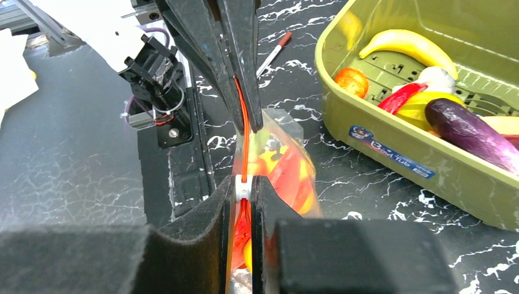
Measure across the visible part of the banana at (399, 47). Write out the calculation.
Physical size ≈ 13.3 cm
Endpoints: (370, 41), (451, 59)
Size in the image = √((451 - 370)² + (59 - 41)²) = 83 px
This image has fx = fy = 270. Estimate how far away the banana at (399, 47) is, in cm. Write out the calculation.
Depth = focal length × physical size / size in the image = 270 × 13.3 / 83 = 43.3 cm
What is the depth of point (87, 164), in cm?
51.7
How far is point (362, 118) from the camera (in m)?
0.326
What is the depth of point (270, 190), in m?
0.117
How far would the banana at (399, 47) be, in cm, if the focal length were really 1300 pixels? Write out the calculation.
Depth = focal length × physical size / size in the image = 1300 × 13.3 / 83 = 208.3 cm
